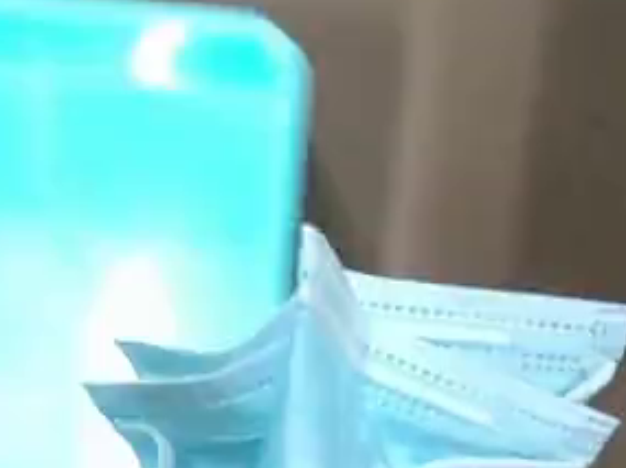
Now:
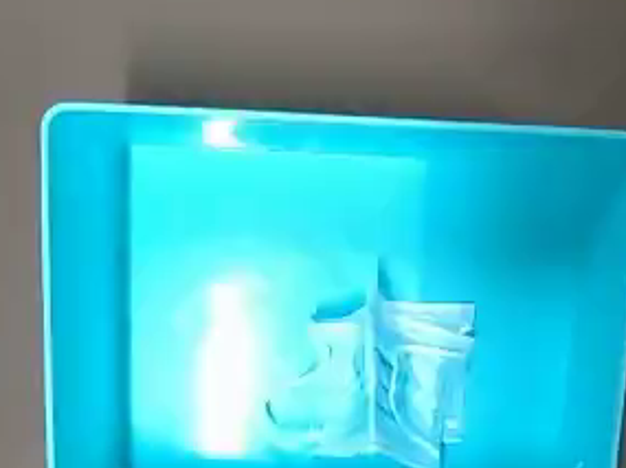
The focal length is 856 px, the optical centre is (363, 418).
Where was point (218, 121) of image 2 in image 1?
out of view
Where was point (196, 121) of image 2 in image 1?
out of view
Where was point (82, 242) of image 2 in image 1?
out of view
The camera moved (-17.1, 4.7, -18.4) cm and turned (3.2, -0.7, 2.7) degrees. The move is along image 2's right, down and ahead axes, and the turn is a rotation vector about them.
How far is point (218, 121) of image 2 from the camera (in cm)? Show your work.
Same point in image 1: out of view, so can't triangulate
Depth ≈ 47.1 cm
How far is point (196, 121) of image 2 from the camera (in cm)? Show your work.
Same point in image 1: out of view, so can't triangulate
Depth ≈ 46.7 cm
